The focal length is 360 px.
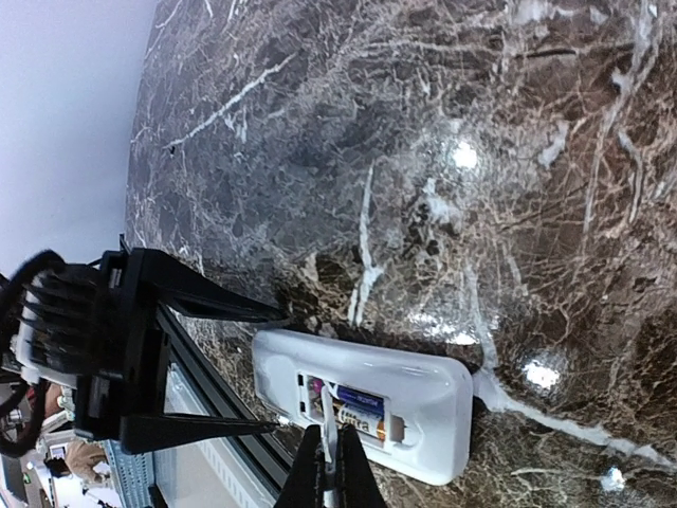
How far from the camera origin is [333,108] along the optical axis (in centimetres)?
16.8

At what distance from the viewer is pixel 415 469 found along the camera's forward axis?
110 millimetres

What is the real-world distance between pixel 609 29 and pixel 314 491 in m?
0.147

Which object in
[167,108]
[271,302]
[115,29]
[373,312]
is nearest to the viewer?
[373,312]

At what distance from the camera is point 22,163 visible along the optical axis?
1.625ft

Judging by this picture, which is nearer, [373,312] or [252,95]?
[373,312]

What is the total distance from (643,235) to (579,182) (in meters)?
0.025

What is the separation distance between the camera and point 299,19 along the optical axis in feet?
0.611

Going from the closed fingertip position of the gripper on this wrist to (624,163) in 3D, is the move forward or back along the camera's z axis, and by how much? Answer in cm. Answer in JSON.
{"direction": "back", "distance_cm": 1.7}

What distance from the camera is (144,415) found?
0.482 ft

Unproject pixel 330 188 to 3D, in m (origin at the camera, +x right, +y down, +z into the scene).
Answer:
(0.001, -0.031, 0.171)

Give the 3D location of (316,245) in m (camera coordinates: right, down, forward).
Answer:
(-0.006, -0.005, 0.180)

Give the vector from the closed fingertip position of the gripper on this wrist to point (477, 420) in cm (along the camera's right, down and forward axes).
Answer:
(5.4, 0.8, 2.1)

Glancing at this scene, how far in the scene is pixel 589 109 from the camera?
0.083m

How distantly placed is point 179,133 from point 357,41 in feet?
0.871

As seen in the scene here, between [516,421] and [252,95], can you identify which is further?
[252,95]

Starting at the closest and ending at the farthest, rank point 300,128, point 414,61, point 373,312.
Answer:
1. point 414,61
2. point 373,312
3. point 300,128

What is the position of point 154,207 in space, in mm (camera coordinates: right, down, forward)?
(-223, -60, 426)

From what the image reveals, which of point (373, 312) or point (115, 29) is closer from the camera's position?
point (373, 312)

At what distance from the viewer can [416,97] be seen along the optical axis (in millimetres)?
131

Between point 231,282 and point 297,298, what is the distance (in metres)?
0.081

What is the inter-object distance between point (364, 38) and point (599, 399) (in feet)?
0.567

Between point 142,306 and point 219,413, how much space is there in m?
0.167

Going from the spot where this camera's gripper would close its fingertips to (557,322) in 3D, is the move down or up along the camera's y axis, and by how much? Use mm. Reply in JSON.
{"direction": "up", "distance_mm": 31}

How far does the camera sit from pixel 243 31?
0.790ft

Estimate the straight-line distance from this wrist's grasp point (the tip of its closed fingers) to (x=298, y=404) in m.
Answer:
0.065

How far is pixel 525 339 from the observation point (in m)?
0.103
